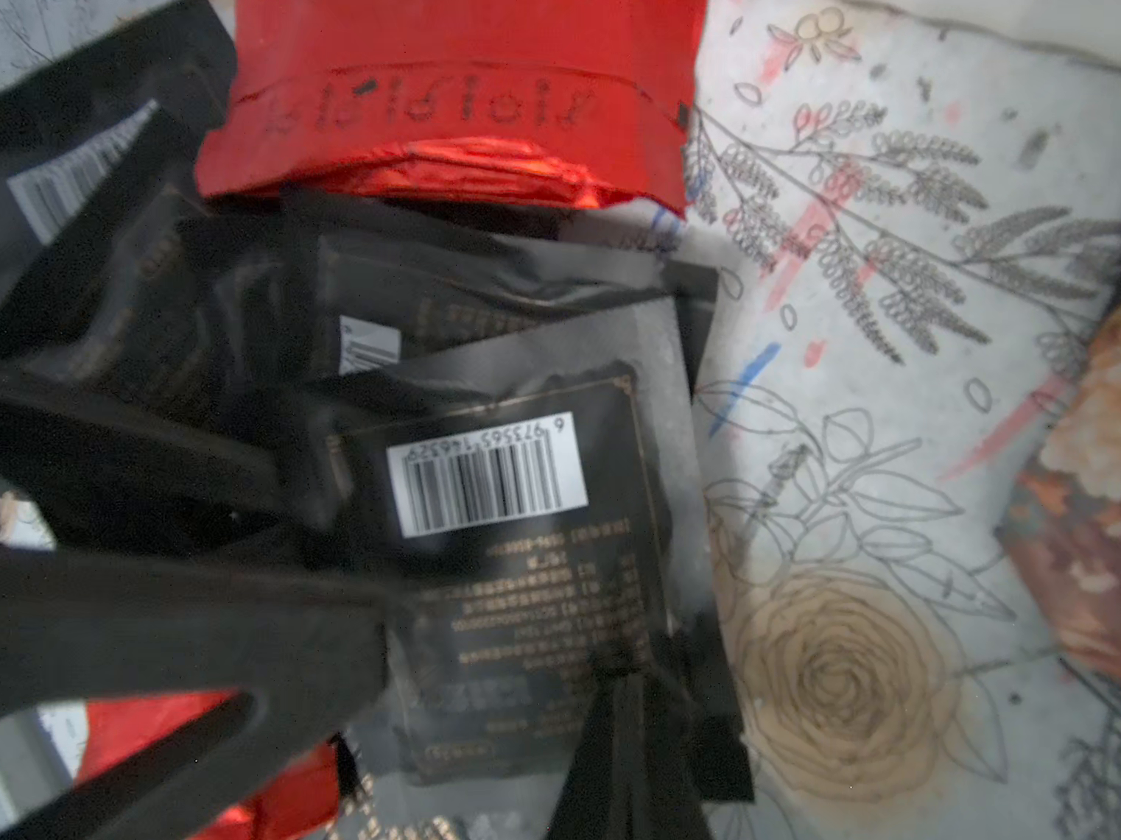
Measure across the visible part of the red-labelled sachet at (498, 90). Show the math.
Real size ≈ 9.9 cm
Endpoints: (235, 81), (693, 97)
Apparent size = √((693 − 235)² + (97 − 81)²) = 458 px
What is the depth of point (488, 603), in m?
0.091
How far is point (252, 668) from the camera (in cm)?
6.0
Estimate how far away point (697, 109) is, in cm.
10.6
